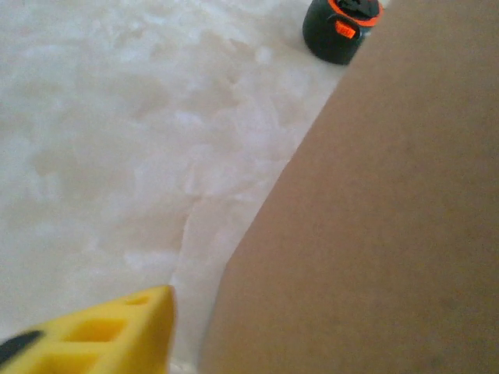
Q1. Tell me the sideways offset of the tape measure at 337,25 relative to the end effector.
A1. Looks like 0.061 m to the right.

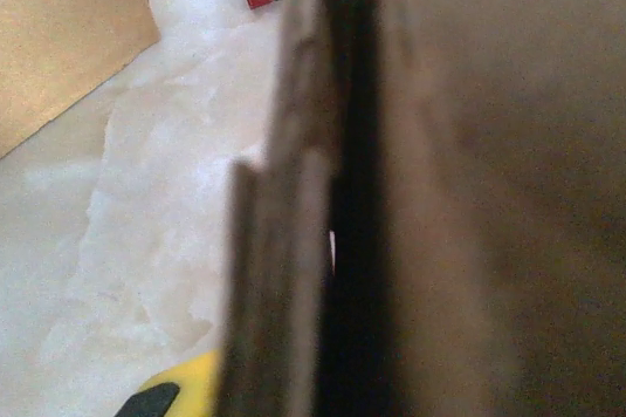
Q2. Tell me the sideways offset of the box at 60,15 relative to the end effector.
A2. Looks like 0.091 m to the left.

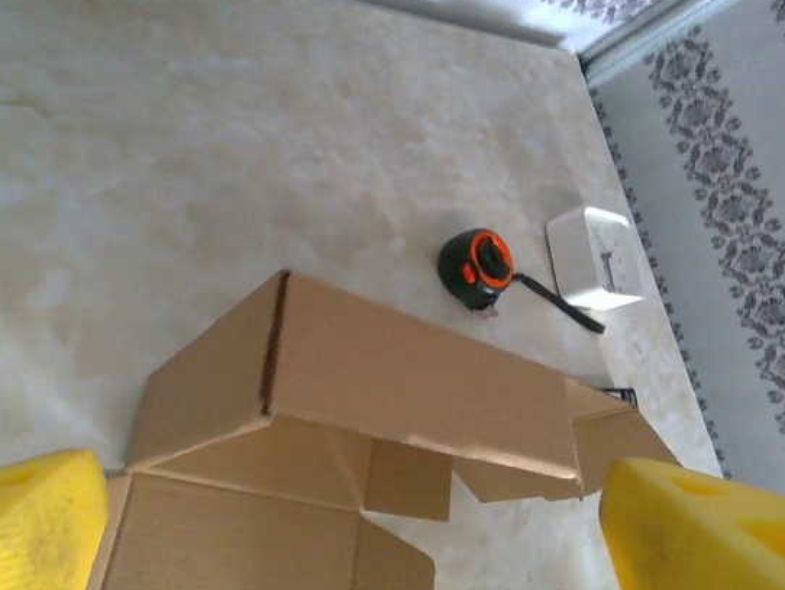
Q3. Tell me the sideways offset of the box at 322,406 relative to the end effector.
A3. Looks like 0.010 m to the left.

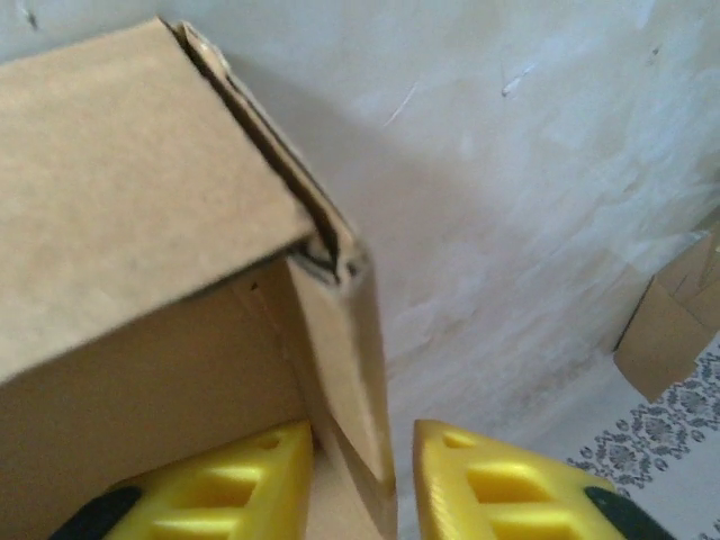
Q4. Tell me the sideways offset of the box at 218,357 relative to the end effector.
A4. Looks like 0.035 m to the left.

